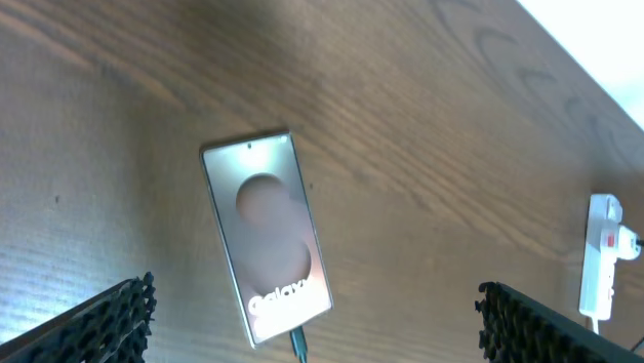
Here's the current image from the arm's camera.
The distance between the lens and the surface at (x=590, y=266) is 21.3 in.
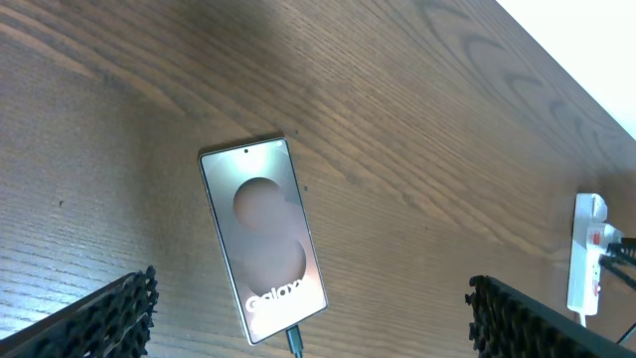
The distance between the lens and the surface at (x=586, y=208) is 22.0 in.
